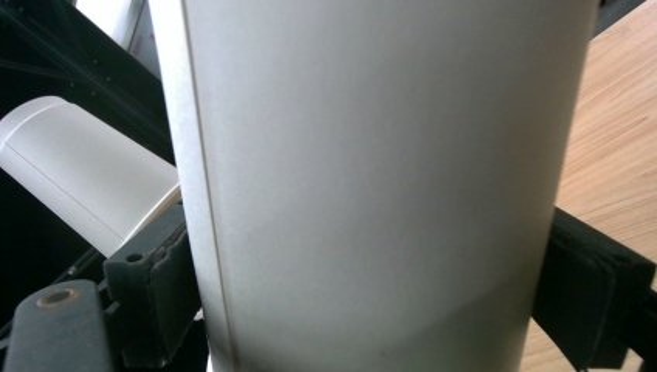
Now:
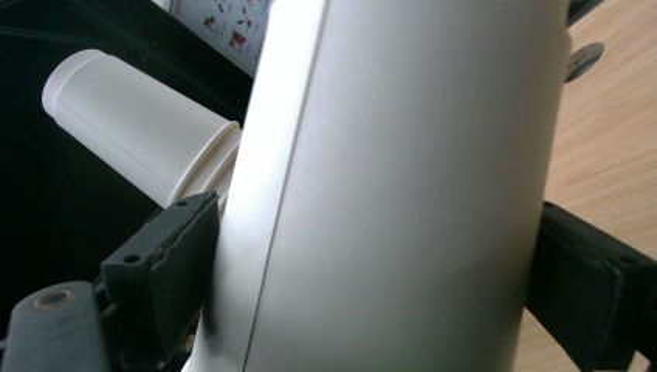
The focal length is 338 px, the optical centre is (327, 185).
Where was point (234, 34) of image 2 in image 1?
hidden
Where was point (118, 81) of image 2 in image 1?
[77, 130]
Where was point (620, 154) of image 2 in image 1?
hidden
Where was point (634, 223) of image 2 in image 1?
hidden
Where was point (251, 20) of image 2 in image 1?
hidden
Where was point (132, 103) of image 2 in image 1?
[90, 152]
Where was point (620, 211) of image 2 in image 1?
hidden
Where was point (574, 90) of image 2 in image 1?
hidden
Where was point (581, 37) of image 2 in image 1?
hidden
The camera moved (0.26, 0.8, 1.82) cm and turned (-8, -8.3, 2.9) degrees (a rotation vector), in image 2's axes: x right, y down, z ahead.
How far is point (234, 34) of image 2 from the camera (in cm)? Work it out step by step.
Match in image 1: hidden, so can't triangulate
Depth ≈ 168.7 cm
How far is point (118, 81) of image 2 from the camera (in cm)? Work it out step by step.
Match in image 1: (77, 130)
Lens distortion: small
With the camera's turn undone = (77, 130) rotated by (8, 8.3, -2.9) degrees = (137, 98)
Disparity in x = 137 - 118 = 19 px
Pixels from centre = 137 - 327 = -190 px
Depth = (focal length * move right - pixels from centre * move ahead) / disparity = (338 * 0.26 - (-190) * 1.82) / 19 = (87.88 - (-345.8)) / 19 = 433.68 / 19 = 22.8 cm
